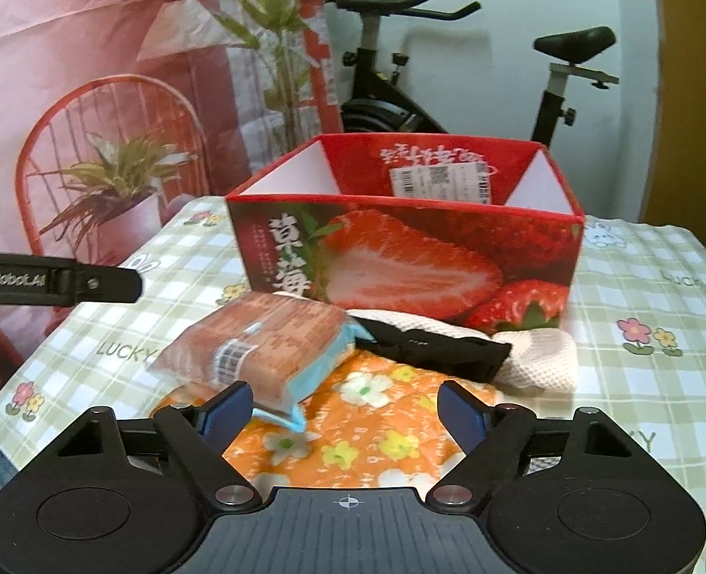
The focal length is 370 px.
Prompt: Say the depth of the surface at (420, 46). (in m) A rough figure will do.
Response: Estimated at 1.15 m.

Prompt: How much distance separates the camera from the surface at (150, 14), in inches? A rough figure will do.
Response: I'd estimate 19 in.

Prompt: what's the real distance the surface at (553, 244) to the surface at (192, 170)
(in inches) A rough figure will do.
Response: It's about 27 in.

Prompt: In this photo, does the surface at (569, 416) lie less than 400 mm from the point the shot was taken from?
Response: Yep

